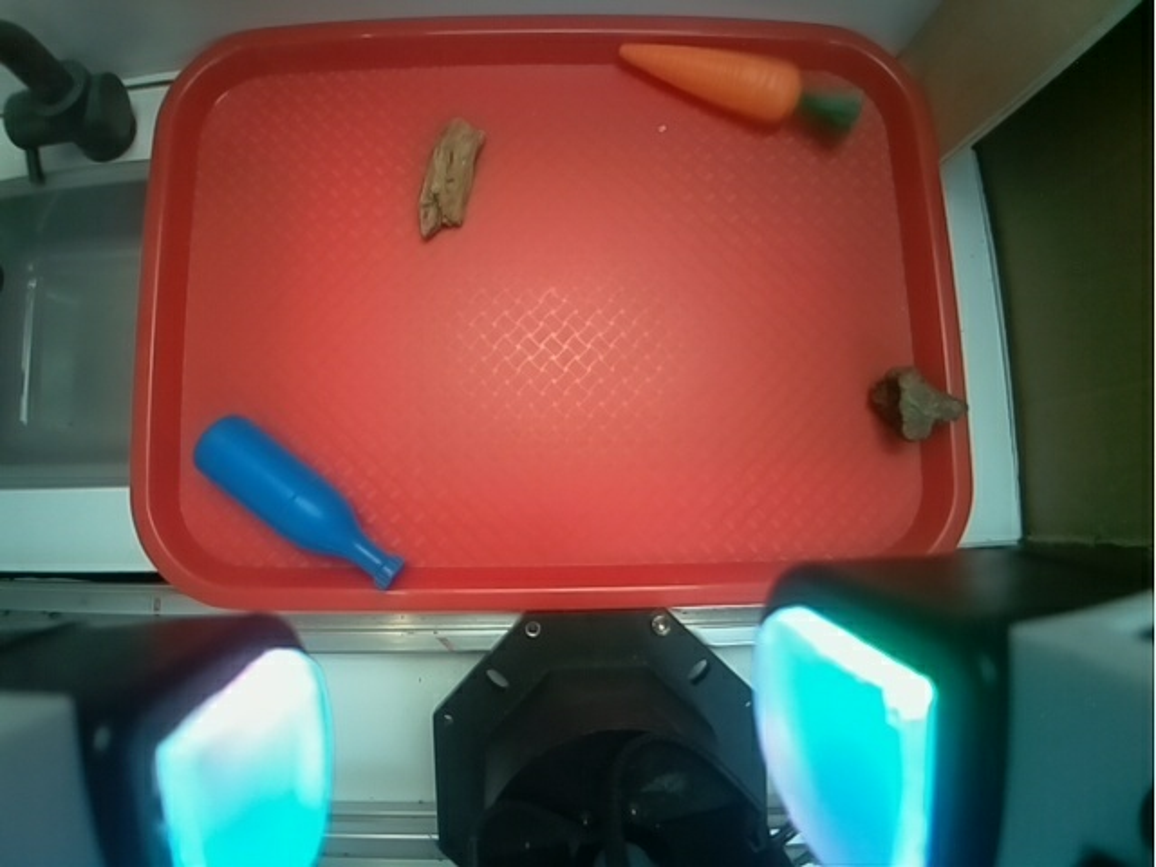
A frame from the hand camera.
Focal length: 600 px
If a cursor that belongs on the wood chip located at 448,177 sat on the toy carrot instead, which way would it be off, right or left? Right
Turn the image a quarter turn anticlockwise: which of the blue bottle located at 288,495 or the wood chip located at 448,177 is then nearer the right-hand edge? The blue bottle
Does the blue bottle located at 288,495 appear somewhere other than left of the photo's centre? No
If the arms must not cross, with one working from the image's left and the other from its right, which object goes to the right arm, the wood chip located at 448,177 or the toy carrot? The toy carrot
